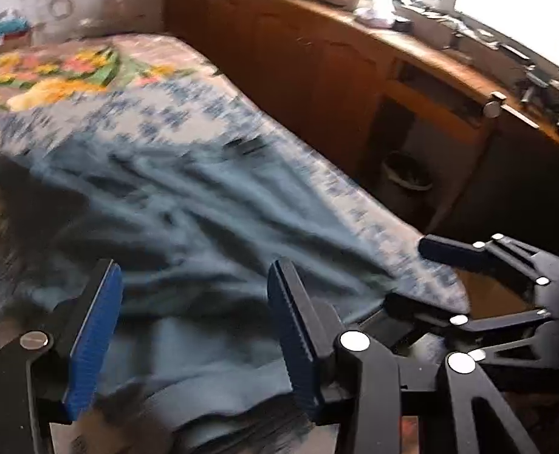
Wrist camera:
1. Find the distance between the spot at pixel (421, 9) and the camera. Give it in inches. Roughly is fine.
52 in
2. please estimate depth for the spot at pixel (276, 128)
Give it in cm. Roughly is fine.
44 cm
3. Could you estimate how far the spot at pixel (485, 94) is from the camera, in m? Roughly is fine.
0.98 m
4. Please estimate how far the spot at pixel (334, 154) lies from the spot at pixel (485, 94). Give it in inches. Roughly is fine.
27 in
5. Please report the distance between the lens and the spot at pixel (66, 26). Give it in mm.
1503 mm
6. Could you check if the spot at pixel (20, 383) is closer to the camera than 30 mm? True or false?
False
